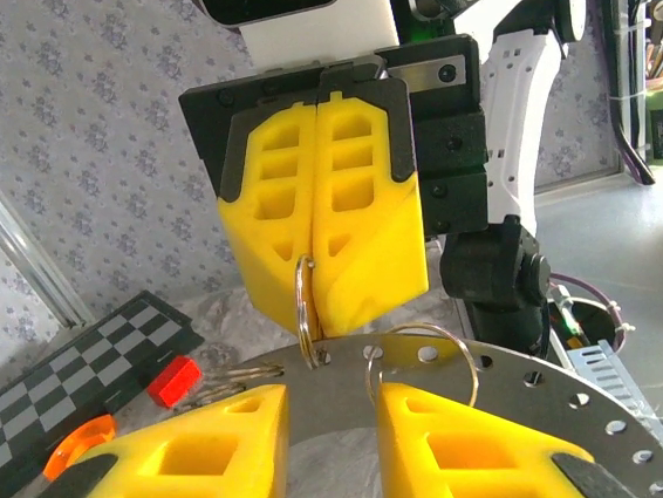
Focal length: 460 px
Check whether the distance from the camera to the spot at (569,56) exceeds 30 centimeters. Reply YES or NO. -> YES
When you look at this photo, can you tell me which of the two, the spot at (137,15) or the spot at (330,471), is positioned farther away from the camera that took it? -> the spot at (137,15)
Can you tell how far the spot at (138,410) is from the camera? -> 58 centimeters
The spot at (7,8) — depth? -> 64 centimeters
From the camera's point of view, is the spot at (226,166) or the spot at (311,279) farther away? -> the spot at (226,166)
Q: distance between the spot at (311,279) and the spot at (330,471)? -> 39 centimeters
